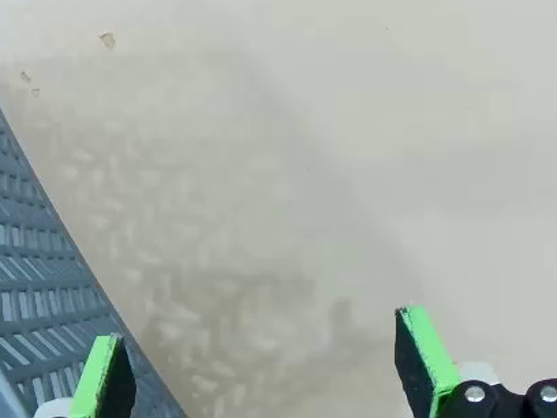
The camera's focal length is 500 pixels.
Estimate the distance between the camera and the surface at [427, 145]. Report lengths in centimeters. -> 25.1 cm
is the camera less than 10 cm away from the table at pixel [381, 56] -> No
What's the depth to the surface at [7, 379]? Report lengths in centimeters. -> 12.8 cm
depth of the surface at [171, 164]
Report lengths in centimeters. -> 26.1 cm
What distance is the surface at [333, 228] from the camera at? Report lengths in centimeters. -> 25.1 cm
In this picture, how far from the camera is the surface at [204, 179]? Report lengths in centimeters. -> 25.9 cm
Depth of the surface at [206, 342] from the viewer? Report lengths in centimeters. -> 25.1 cm
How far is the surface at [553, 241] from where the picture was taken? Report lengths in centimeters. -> 24.0 cm
